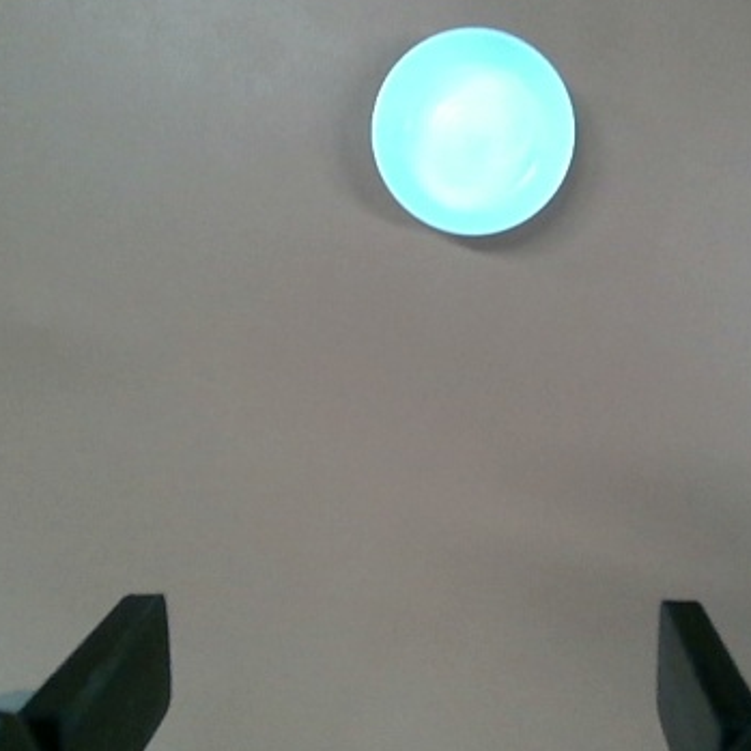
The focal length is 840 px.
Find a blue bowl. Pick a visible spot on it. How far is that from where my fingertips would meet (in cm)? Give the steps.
Where the fingertips would meet: at (421, 618), depth ≈ 16.4 cm
Blue bowl: at (472, 132), depth ≈ 53.0 cm
Ahead = object depth − fingertip depth = 53.0 − 16.4 = 36.6 cm
Right of the fingertips ≈ 0.8 cm
Down from the fingertips ≈ -17.6 cm
Straight-line distance = √(ahead² + right² + down²) = √(36.6² + 0.8² + (-17.6)²) = 40.6 cm
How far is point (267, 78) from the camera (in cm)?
53.3
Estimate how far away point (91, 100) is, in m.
0.54
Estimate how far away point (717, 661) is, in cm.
12.5
